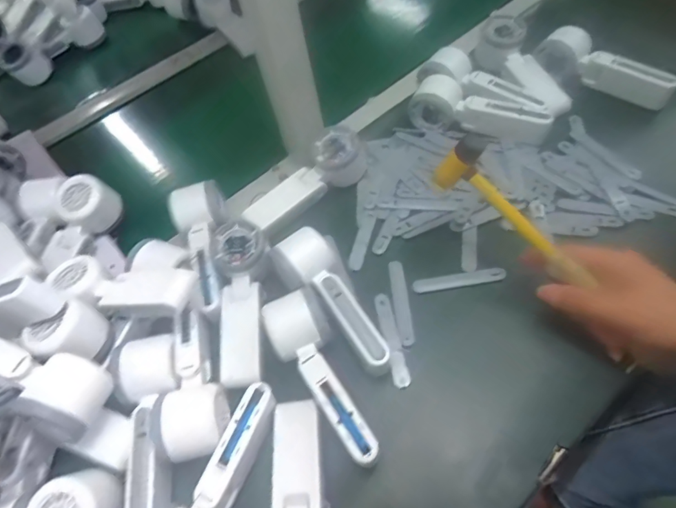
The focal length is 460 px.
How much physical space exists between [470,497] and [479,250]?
0.236 m

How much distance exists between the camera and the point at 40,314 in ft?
1.290

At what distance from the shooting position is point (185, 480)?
0.394m

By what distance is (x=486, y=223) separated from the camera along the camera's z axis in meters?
0.511

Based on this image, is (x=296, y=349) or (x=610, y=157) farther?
(x=610, y=157)

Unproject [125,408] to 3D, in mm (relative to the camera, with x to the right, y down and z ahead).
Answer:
(-194, 141, 425)

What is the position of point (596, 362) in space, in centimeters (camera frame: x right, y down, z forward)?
(23.6, 9.9, 43.0)

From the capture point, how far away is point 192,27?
0.845m

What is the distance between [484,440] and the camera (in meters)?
0.405

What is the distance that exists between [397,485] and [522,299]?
0.701 ft

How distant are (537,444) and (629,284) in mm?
153

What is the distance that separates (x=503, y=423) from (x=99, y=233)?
1.544 ft

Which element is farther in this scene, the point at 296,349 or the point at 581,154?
the point at 581,154

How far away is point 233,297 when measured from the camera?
18.58 inches

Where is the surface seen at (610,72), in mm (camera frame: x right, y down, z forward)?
(340, -227, 575)

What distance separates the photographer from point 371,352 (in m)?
0.418

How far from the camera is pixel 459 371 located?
17.16 inches

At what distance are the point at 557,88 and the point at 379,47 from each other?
1132 millimetres

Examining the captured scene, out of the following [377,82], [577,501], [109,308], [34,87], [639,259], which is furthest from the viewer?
[377,82]

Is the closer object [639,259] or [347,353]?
[639,259]

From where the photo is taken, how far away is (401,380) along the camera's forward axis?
440 mm

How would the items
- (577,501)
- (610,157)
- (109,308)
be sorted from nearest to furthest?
(109,308)
(577,501)
(610,157)

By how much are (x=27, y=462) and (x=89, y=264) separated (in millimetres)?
182
